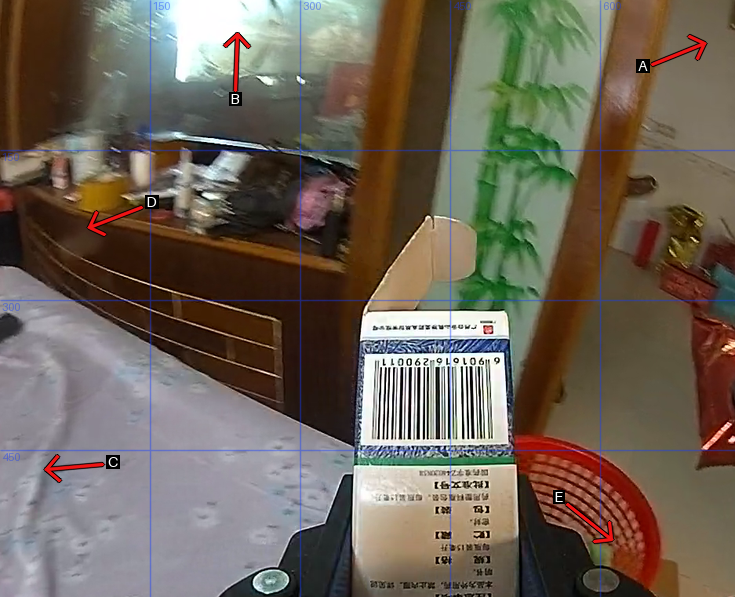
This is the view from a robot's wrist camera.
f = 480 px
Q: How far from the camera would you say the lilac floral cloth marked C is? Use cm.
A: 37.7 cm
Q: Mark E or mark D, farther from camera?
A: Mark D
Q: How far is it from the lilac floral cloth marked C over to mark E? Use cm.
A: 56.1 cm
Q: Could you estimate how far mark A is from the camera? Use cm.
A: 269.7 cm
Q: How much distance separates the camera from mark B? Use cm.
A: 74.7 cm
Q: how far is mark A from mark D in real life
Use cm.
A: 406.5 cm
